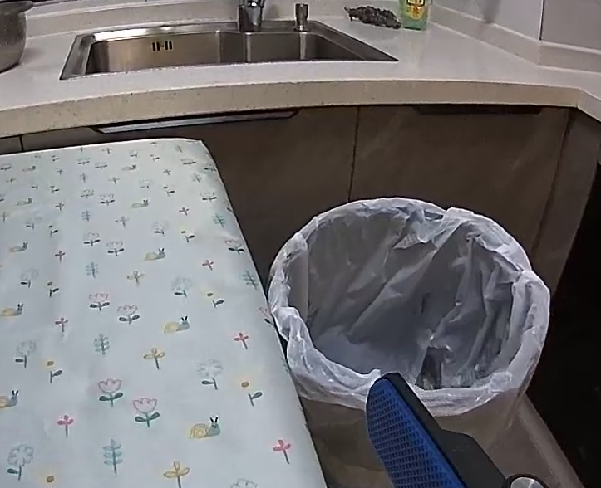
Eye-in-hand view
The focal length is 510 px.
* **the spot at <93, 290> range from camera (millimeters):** 395
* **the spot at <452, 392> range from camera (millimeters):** 351
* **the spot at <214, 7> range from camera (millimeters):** 1146
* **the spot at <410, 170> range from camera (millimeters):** 880
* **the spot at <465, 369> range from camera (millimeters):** 554
